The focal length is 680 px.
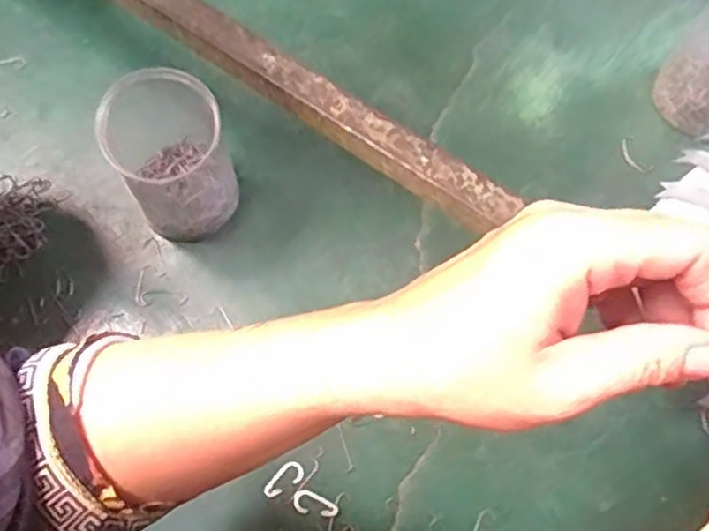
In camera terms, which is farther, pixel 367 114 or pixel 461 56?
pixel 461 56

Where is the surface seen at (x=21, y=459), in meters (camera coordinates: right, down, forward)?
(-0.134, 0.078, 0.271)

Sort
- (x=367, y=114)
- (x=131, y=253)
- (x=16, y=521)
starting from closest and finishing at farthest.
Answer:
(x=16, y=521), (x=367, y=114), (x=131, y=253)

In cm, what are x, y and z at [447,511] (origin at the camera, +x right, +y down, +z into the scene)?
(7.7, 20.5, 57.5)

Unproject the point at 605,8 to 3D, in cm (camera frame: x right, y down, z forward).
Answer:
(28.0, -28.8, 77.8)

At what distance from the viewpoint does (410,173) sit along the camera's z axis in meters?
0.512

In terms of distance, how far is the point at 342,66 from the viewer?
0.746 metres

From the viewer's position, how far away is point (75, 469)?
11.00 inches

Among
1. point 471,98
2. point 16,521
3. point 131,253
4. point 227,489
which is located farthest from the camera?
point 471,98

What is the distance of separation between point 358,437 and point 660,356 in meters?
0.416

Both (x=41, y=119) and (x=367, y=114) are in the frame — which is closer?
(x=367, y=114)

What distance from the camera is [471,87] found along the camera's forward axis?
0.729 metres

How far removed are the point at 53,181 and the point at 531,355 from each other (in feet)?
1.964

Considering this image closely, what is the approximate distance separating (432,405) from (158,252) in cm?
49.5

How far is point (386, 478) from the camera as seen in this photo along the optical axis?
23.00 inches

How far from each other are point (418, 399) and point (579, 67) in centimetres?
62.8

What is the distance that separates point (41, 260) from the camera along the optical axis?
2.137 feet

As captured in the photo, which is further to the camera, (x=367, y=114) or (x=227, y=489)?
(x=227, y=489)

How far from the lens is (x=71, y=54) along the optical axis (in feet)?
2.427

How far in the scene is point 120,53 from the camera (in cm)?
72.2

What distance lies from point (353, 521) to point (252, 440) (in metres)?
0.341

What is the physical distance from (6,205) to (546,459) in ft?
1.824

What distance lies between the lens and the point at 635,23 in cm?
77.2
